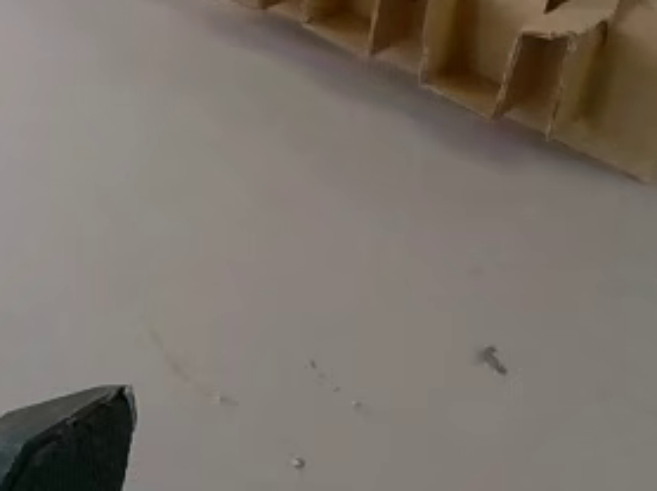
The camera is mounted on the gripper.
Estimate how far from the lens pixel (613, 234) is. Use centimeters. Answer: 24.1 cm
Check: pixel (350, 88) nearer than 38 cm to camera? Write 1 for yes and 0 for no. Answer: 1
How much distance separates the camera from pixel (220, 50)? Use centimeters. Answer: 29.7 cm
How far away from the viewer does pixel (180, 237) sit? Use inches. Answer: 8.5 in
